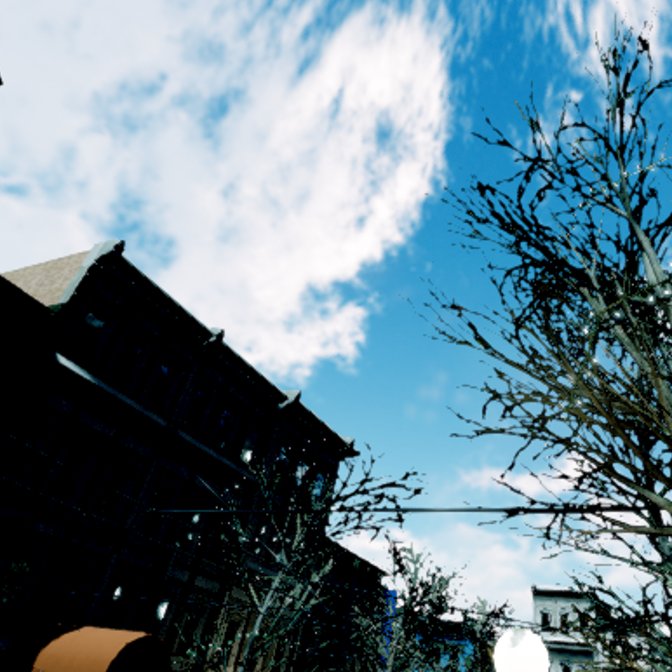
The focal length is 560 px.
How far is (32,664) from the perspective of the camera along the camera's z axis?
1479cm

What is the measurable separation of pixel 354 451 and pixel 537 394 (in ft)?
81.1

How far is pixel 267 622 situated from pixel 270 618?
401mm

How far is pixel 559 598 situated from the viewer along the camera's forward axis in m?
47.2

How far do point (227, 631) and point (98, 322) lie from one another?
11985 millimetres

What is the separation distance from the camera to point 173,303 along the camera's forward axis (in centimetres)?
2072

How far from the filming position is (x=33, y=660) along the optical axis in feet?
48.7

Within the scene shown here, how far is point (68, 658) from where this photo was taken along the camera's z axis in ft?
47.0

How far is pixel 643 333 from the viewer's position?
3640 millimetres

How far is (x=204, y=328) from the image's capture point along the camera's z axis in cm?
2176

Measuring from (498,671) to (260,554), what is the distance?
22519 millimetres

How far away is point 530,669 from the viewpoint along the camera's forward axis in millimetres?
2420

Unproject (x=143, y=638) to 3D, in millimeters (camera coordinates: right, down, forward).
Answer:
(-4324, 7073, 14412)

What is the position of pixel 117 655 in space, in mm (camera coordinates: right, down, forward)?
(-4688, 7114, 13823)

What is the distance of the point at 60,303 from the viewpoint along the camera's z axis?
16574mm

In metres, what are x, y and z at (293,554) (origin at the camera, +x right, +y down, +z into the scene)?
(-1.10, 6.58, 17.64)
